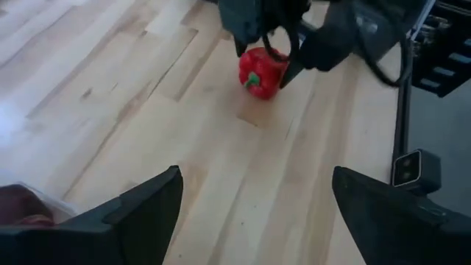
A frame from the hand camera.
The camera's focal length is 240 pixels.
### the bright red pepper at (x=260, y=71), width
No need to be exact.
Width-wise, the bright red pepper at (x=260, y=71) comes in at 7 cm.

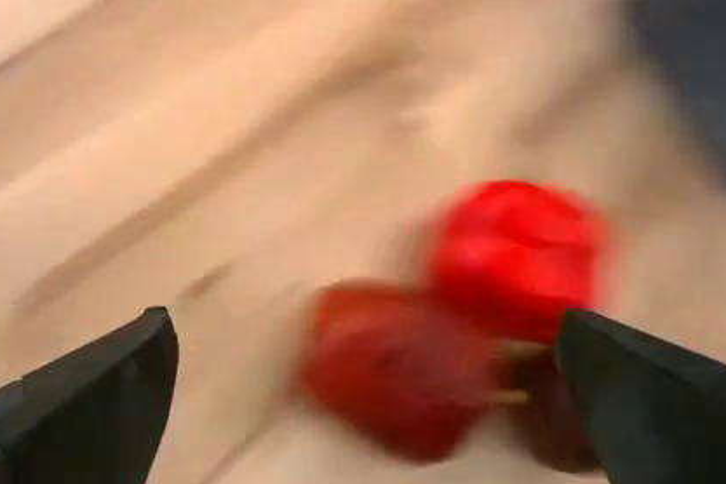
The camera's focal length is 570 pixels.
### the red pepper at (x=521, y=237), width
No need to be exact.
Width-wise, the red pepper at (x=521, y=237) comes in at 7 cm.

